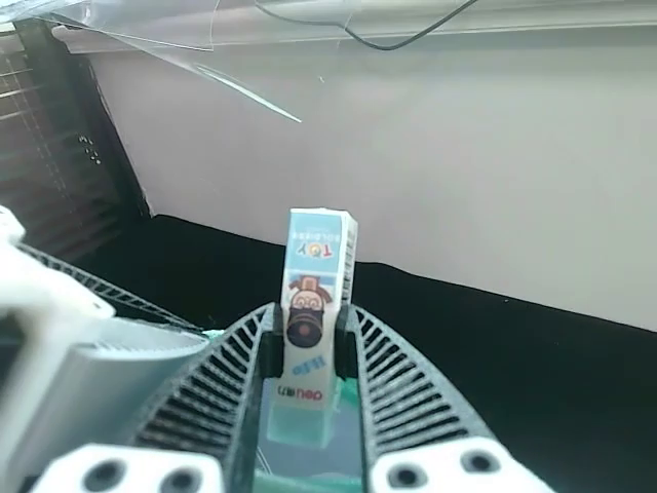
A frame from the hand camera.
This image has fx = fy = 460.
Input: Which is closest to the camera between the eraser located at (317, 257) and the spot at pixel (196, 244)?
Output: The eraser located at (317, 257)
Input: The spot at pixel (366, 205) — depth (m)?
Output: 0.491 metres
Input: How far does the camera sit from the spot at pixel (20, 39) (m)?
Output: 0.570 metres
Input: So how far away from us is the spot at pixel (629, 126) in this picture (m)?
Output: 0.320 metres
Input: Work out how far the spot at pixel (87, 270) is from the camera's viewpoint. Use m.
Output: 0.631 metres
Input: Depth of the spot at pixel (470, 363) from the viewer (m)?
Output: 0.394 metres
